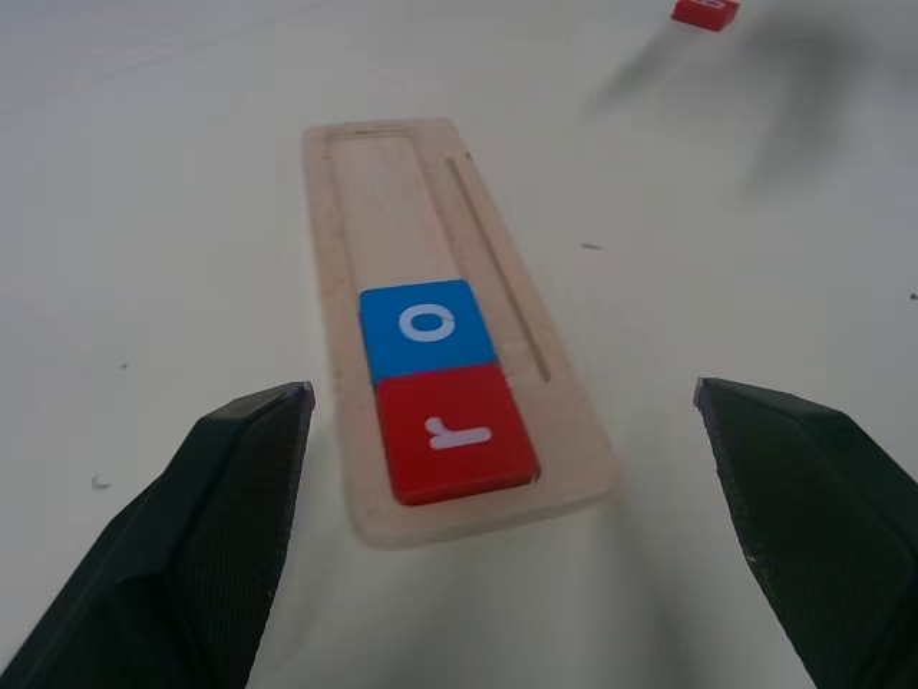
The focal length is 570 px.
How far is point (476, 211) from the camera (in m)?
0.189
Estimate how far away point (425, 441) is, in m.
0.118
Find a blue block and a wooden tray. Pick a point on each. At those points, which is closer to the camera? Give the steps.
Blue block: at (425, 326), depth ≈ 13.9 cm
Wooden tray: at (403, 211), depth ≈ 18.5 cm
Comparison: 13.9 < 18.5
Answer: blue block
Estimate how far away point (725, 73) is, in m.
0.282
